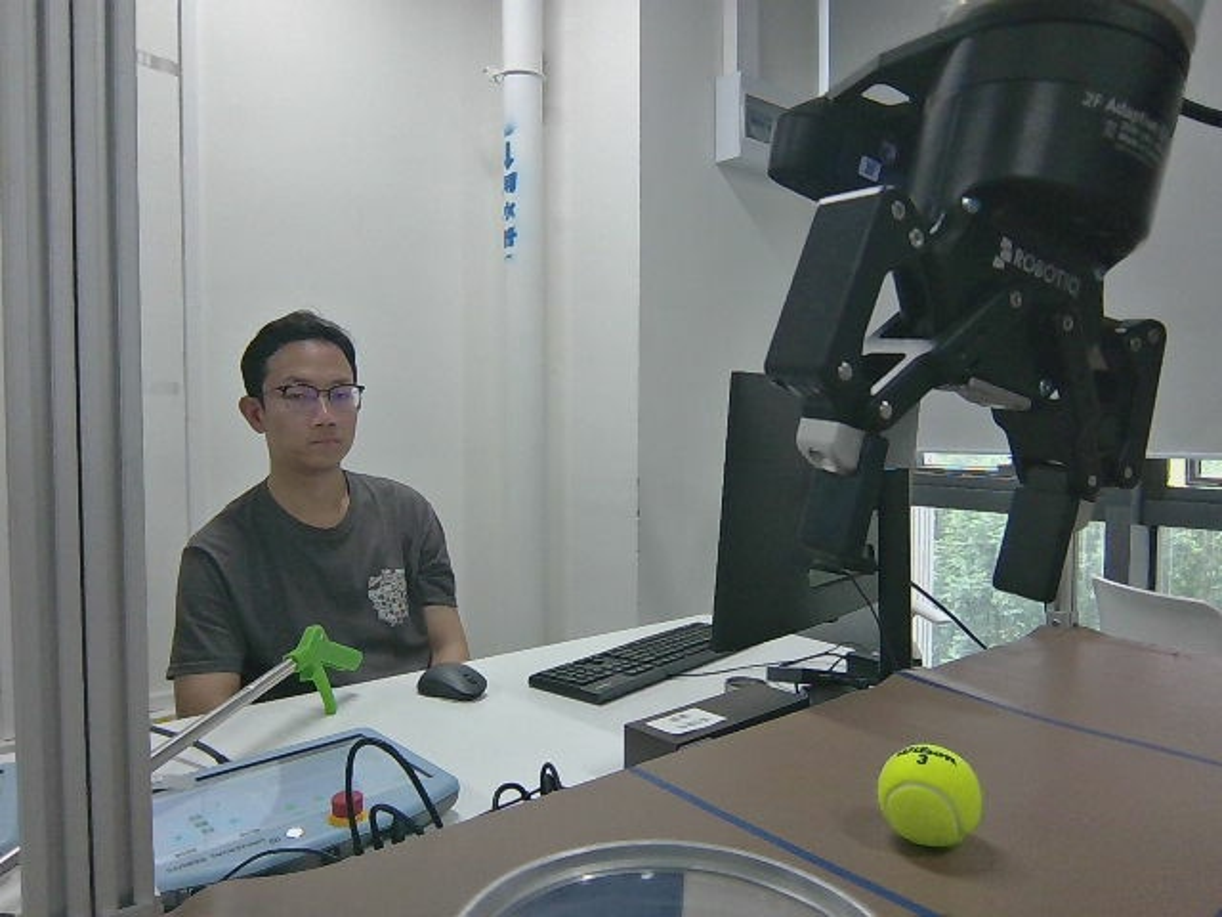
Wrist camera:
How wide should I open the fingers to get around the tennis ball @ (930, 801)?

About 6.6 centimetres

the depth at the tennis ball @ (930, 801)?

About 59.6 centimetres

